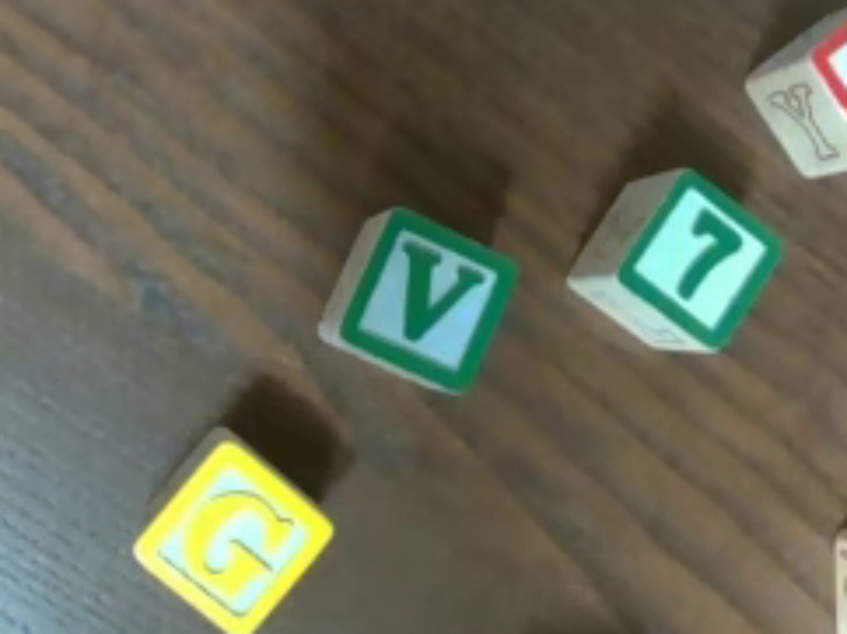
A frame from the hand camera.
Taking the green-edged cube at (677, 260) as reference, the yellow cube at (236, 541) appears on the left side in the photo.
In image terms, the vertical direction the yellow cube at (236, 541) must move to reach the green-edged cube at (677, 260) is up.
